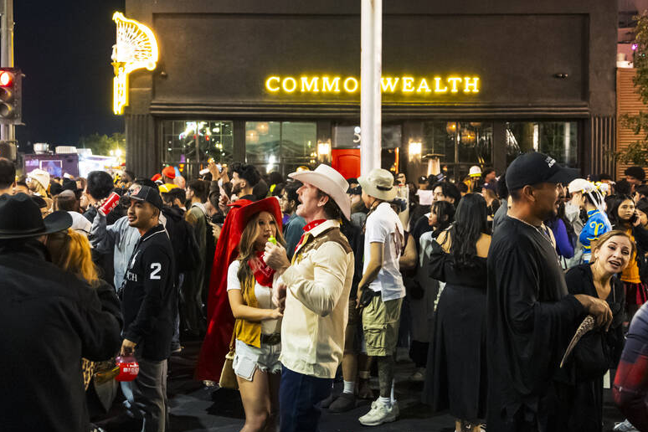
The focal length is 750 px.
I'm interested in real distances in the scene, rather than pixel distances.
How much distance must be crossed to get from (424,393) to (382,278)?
1245 millimetres

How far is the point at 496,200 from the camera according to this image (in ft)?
32.4

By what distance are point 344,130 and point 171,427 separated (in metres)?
15.8

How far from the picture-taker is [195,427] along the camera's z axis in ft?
22.1

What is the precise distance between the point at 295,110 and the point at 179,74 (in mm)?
3433

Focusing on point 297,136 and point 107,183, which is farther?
point 297,136

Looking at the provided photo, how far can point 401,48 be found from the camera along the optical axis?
21425 millimetres

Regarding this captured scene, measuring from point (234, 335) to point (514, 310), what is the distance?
209 centimetres

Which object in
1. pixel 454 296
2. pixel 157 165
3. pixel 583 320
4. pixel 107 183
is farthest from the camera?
pixel 157 165

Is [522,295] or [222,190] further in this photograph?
[222,190]

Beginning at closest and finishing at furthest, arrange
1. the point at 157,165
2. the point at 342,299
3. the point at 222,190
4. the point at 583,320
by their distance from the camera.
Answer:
the point at 583,320
the point at 342,299
the point at 222,190
the point at 157,165

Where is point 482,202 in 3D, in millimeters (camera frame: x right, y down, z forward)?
(1295, -112, 6264)

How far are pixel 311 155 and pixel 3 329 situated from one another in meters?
19.2

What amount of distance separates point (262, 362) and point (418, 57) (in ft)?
58.1

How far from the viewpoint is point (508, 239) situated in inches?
147

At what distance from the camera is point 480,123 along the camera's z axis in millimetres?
21986

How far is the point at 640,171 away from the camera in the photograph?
13.7 m

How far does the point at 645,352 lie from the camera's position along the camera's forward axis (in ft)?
9.98

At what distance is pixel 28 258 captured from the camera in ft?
9.14

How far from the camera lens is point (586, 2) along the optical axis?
2177 cm

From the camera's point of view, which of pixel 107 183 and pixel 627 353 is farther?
pixel 107 183

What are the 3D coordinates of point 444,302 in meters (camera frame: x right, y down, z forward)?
(1.00, 0.73, 6.38)

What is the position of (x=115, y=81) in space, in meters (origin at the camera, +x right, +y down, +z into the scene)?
(-5.84, -3.78, 20.59)
